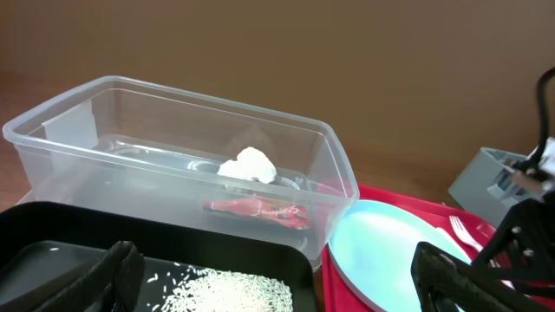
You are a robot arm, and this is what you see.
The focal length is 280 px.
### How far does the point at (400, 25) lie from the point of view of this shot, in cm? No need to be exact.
52 cm

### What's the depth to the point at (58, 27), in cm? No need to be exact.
51 cm

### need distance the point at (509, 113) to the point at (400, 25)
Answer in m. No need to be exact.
0.34 m

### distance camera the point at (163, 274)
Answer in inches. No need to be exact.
10 in

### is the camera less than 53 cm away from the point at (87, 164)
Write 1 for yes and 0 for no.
1

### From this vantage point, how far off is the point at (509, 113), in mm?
620 mm

